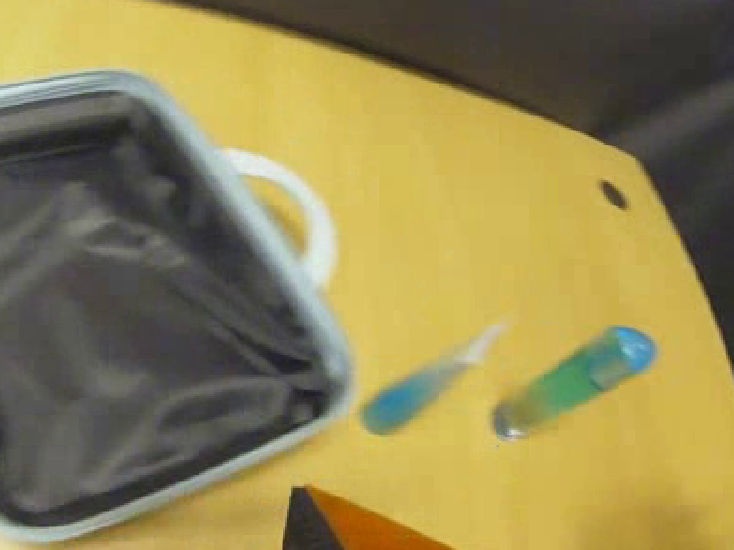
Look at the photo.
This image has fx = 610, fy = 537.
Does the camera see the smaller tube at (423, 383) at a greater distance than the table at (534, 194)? no
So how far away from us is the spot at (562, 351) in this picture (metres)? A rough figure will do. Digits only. 0.58
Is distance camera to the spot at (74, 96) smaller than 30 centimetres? no
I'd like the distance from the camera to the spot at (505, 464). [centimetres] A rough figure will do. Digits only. 47
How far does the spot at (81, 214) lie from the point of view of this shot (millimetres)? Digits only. 378
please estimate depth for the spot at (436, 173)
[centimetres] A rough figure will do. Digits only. 65
